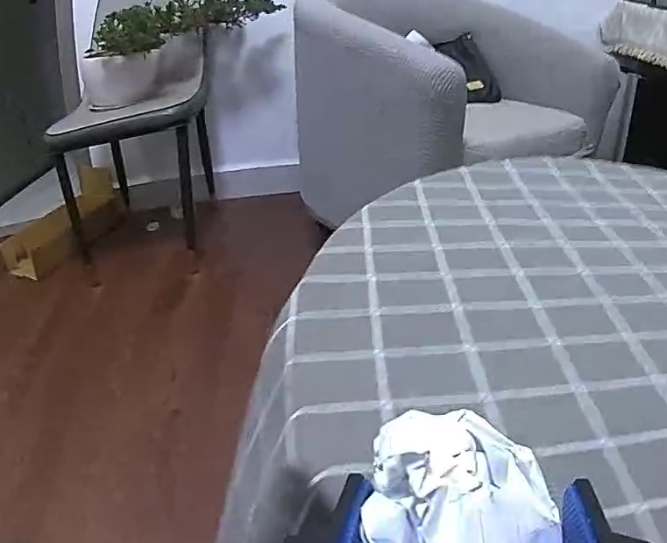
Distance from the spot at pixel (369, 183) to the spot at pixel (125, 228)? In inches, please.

36.4 inches

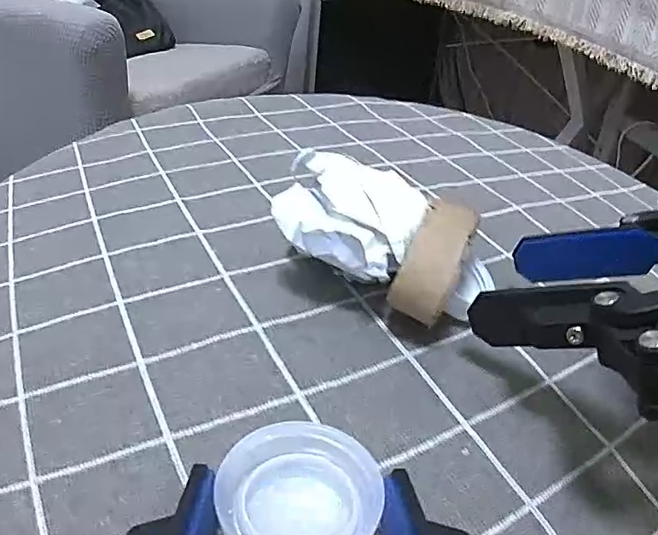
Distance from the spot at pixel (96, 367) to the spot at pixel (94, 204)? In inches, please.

4.3 inches

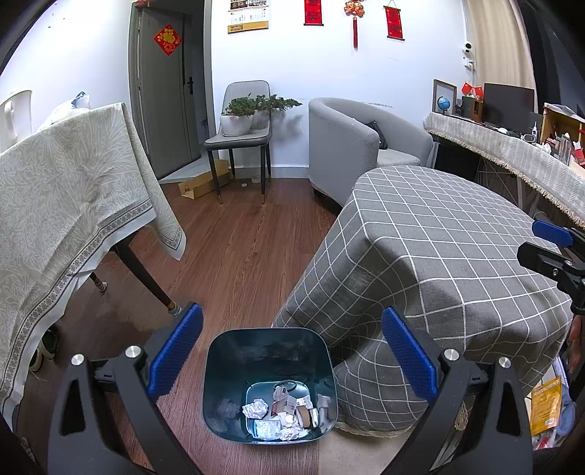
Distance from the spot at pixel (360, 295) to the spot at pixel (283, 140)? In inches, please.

63.1 inches

